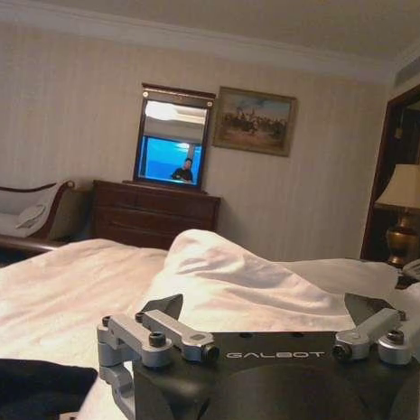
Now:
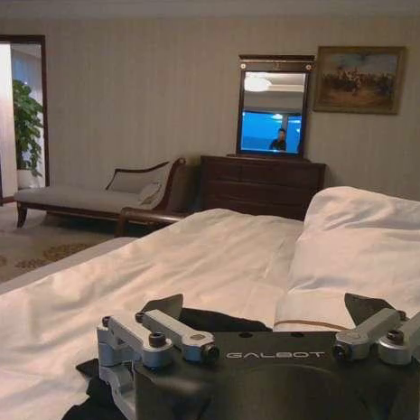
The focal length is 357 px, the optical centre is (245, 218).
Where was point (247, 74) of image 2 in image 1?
[150, 103]
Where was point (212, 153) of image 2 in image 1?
[107, 178]
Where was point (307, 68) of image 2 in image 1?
[208, 104]
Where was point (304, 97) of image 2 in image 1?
[204, 132]
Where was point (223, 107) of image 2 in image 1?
[122, 132]
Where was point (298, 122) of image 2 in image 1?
[199, 154]
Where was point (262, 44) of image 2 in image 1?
[165, 76]
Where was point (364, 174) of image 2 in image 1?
[257, 209]
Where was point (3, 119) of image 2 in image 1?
out of view
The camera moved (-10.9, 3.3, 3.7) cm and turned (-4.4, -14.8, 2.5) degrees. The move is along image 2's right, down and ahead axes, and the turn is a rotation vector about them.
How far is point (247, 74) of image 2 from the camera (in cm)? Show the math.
Same point in image 1: (150, 103)
Lens distortion: small
Corrected for the turn = (150, 103) rotated by (4.4, 14.8, -2.5) degrees = (238, 79)
Shift in x = 238 - 247 = -9 px, too small to triangulate
Depth ≈ 358.6 cm
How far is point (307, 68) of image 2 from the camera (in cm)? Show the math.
Same point in image 1: (208, 104)
Lens distortion: small
Corrected for the turn = (208, 104) rotated by (4.4, 14.8, -2.5) degrees = (295, 72)
Shift in x = 295 - 307 = -12 px
Pixels from centre = 295 - 245 = 50 px
Depth = (focal length * move right - pixels from centre * move ahead) / shift = (357 * (-10.9) - 50 * 3.7) / (-12) = (-3891.3 - 185) / (-12) = -4076.3 / (-12) = 339.7 cm
